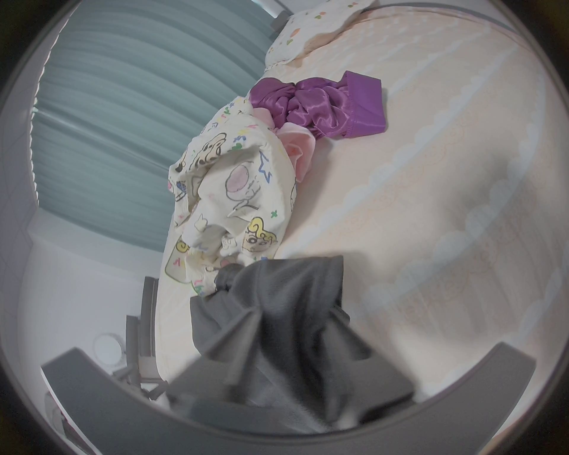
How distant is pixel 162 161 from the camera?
1.24 m

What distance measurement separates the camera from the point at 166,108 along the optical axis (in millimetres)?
901

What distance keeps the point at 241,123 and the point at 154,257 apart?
297.9 centimetres

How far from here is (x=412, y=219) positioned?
0.290 feet

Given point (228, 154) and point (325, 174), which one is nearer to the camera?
point (228, 154)

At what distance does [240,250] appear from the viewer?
0.531ft

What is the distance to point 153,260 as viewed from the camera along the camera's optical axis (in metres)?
2.06

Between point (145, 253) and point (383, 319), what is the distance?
307.2 cm

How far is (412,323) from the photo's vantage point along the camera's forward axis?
0.07m

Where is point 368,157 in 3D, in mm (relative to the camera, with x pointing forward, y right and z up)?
(126, 79, 66)

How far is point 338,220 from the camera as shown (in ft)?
0.43

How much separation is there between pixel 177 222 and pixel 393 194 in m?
0.24

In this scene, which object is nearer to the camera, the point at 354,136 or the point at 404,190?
the point at 404,190

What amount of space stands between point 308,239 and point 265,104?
0.707ft

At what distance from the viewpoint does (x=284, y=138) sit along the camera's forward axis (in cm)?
14.5

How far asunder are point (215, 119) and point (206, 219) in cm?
15.0

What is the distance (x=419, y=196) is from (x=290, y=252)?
126 mm

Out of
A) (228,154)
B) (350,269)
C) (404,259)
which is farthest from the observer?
(228,154)

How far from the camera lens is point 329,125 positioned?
152 millimetres

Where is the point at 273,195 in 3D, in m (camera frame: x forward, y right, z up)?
(0.133, -0.009, 0.029)

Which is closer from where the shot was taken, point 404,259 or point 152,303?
point 404,259

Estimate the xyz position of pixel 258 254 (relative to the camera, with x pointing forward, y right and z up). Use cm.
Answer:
(16.7, -2.8, -2.9)

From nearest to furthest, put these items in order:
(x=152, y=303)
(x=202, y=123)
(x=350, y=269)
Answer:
1. (x=350, y=269)
2. (x=202, y=123)
3. (x=152, y=303)
